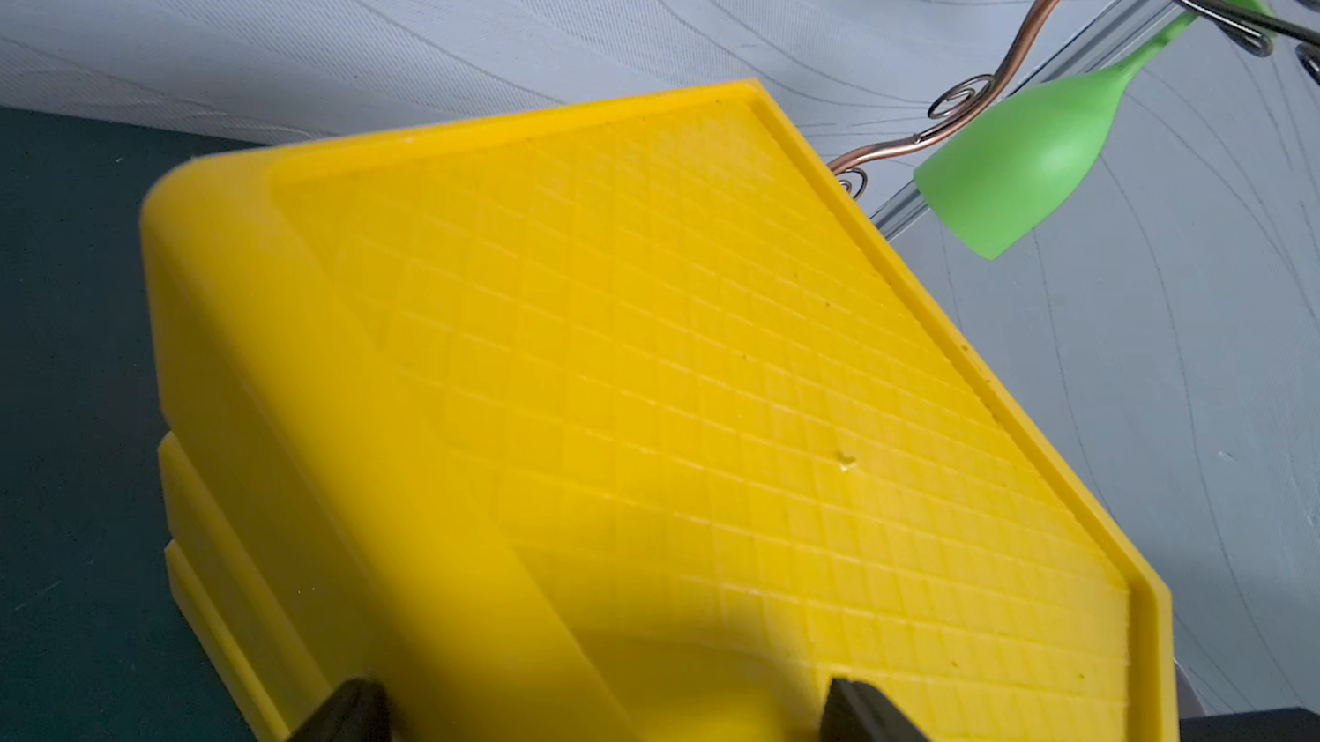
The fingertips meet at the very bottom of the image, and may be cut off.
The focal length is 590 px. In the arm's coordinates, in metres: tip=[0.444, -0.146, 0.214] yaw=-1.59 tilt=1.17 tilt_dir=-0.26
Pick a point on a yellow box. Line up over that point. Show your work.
Yellow box: at (601, 462)
Spot straight below the gripper: (612, 717)
Error right in the picture ≈ -0.009 m
Error up in the picture ≈ 0.036 m
Picture right, in the arm's axes = (cos(yaw), sin(yaw)) = (cos(-1.59), sin(-1.59)) = (-0.019, -1.000)
Picture up, in the arm's axes = (-sin(yaw), cos(yaw)) = (1.000, -0.019)
Move = error right * picture right + error up * picture up = -0.009 * (-0.019, -1.000) + 0.036 * (1.000, -0.019) = (0.036, 0.008) m
Target = tip + move = (0.444, -0.146) + (0.036, 0.008) = (0.480, -0.138) m
Distance to move = sqrt(0.036^2 + 0.008^2) = 0.037 m
Already lined up (within 0.02 m)? 0.037 >= 0.02, so no
